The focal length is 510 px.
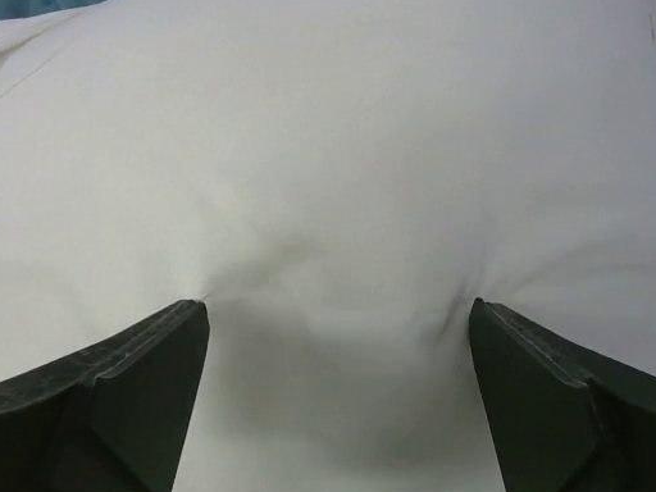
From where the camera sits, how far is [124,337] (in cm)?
10.9

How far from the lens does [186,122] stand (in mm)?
167

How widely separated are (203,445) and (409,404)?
0.070 metres

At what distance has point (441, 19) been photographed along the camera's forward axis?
152 millimetres

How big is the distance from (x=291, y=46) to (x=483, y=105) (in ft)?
0.208

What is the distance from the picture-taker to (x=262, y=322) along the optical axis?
6.29 inches

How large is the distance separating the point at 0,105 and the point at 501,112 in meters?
0.179

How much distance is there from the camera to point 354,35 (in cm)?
15.7

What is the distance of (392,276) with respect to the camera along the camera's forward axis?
148mm

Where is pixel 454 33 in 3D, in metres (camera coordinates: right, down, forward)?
(0.038, -0.064, 0.151)

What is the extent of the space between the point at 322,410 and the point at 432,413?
0.034 m

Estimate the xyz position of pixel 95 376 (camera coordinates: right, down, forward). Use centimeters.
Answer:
(-4.0, 2.3, 8.8)

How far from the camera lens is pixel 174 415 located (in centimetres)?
12.3

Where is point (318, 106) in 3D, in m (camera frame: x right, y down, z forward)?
(-0.003, -0.043, 0.156)

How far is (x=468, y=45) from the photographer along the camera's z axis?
0.490 feet

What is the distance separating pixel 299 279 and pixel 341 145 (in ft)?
0.141

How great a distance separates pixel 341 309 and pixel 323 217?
0.028 meters

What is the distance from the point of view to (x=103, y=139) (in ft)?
0.574
